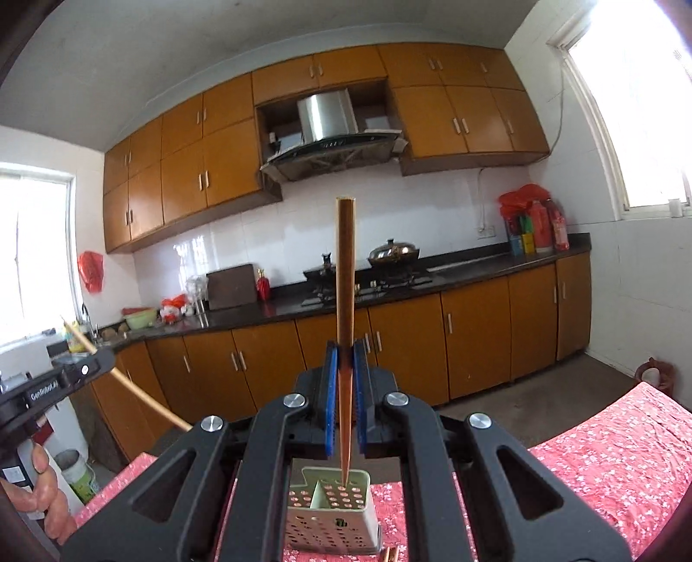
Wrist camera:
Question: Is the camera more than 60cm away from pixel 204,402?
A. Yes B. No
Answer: A. Yes

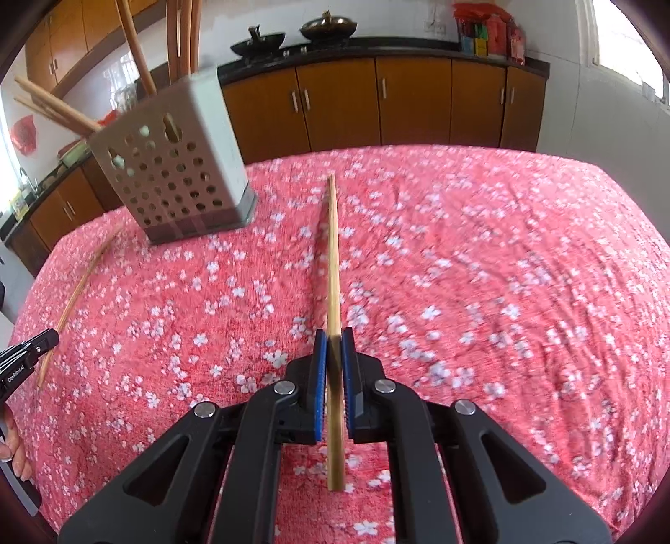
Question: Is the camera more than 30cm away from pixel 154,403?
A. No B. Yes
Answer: A. No

